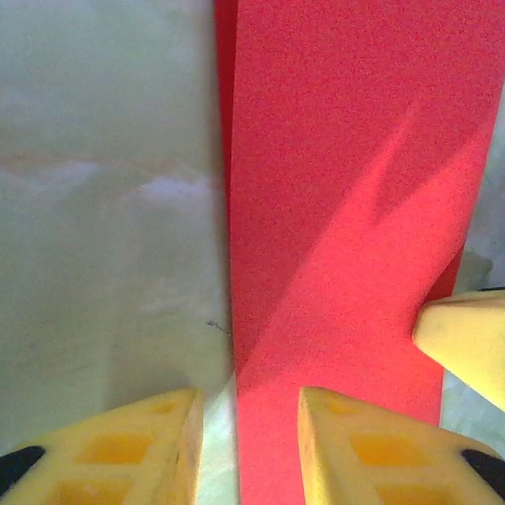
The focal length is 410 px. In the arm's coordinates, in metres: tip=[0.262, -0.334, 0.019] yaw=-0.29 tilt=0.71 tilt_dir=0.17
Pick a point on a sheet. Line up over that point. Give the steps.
Sheet: at (350, 189)
Spot straight below the gripper: (236, 371)
Error right in the picture ~ 0.035 m
Error up in the picture ~ 0.042 m
Picture right, in the arm's axes = (cos(yaw), sin(yaw)) = (cos(-0.29), sin(-0.29)) = (0.958, -0.286)
Picture up, in the arm's axes = (-sin(yaw), cos(yaw)) = (0.286, 0.958)
Move = error right * picture right + error up * picture up = 0.035 * (0.958, -0.286) + 0.042 * (0.286, 0.958) = (0.046, 0.030) m
Goal = tip + move = (0.262, -0.334) + (0.046, 0.030) = (0.308, -0.304) m
Distance to move = sqrt(0.046**2 + 0.030**2) = 0.055 m
Lined up before the move (within 0.02 m)? 0.055 >= 0.02, so no
